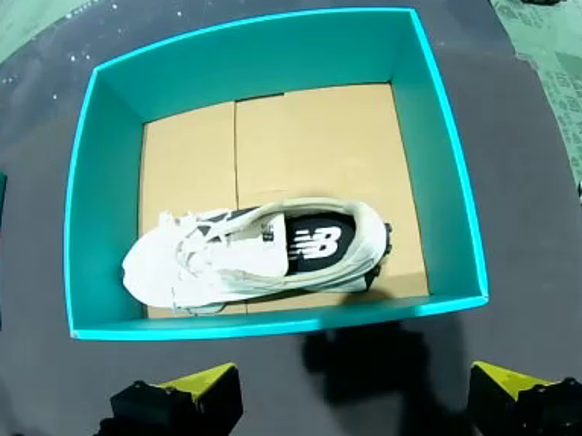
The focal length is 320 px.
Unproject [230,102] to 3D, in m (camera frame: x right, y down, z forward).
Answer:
(-0.088, -0.158, 0.419)

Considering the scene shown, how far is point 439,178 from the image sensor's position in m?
0.27

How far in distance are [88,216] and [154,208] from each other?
4.17 inches

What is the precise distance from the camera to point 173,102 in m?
0.40

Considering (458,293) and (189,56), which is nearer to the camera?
(458,293)

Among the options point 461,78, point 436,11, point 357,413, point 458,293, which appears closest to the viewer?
point 458,293

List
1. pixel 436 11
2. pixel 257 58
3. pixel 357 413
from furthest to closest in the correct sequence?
pixel 436 11, pixel 257 58, pixel 357 413

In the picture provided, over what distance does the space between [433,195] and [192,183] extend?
28.7cm

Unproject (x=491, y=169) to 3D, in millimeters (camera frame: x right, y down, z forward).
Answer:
(260, -72, 364)

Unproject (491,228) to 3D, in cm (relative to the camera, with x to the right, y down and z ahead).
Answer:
(24.8, 0.8, 34.6)

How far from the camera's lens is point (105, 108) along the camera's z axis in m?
0.34

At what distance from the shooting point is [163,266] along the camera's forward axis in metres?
0.30

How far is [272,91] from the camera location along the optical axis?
40.9 centimetres

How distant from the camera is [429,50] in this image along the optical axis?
0.854ft

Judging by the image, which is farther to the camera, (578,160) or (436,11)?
(436,11)

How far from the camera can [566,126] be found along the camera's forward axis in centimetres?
110.9

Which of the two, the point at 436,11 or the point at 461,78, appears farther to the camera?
the point at 436,11

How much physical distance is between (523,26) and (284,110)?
6.141 ft

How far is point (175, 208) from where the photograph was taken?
0.40 m

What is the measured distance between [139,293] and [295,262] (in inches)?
6.94

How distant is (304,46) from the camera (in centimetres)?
33.0

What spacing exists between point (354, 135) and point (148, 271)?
28.5 cm

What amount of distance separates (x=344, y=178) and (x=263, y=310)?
0.585 ft
